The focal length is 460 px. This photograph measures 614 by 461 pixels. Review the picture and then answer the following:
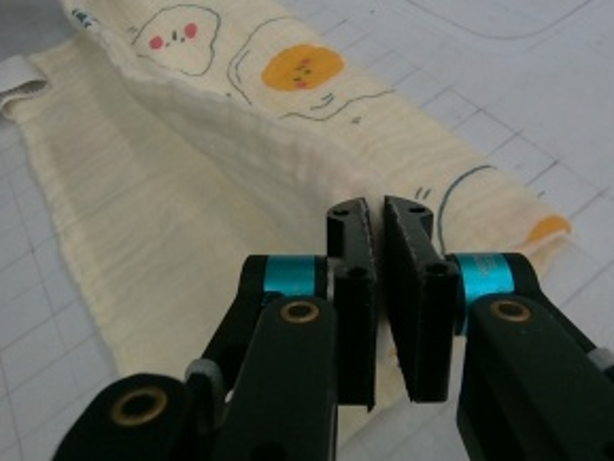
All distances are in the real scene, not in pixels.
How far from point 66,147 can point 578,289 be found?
24.0cm

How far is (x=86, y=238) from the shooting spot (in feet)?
0.67

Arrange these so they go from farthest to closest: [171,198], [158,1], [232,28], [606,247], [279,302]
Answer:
[158,1], [232,28], [171,198], [606,247], [279,302]

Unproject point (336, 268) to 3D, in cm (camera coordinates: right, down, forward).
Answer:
(0.5, 0.7, 8.0)

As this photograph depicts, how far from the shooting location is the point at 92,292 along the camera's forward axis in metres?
0.19

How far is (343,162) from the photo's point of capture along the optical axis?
0.15 meters

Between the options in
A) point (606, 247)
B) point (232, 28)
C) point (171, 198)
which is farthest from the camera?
point (232, 28)

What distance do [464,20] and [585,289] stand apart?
0.15m

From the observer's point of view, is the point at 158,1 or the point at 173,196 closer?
the point at 173,196

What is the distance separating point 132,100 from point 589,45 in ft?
0.74

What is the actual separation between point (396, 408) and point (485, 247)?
60mm

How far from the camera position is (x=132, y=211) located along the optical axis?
206mm

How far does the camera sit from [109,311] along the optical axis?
0.18 metres

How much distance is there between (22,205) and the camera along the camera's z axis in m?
0.23

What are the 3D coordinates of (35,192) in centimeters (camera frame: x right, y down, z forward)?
(-13.2, -1.9, 22.9)

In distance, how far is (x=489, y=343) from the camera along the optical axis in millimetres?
63

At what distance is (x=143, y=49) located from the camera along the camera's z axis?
0.26 meters

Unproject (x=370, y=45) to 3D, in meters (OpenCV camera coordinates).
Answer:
(0.032, -0.093, 0.228)

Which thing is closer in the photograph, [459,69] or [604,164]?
[604,164]

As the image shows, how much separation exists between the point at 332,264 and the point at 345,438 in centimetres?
7.5

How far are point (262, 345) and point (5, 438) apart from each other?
0.15 metres

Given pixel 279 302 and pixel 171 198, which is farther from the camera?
pixel 171 198

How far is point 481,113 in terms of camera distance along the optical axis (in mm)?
190
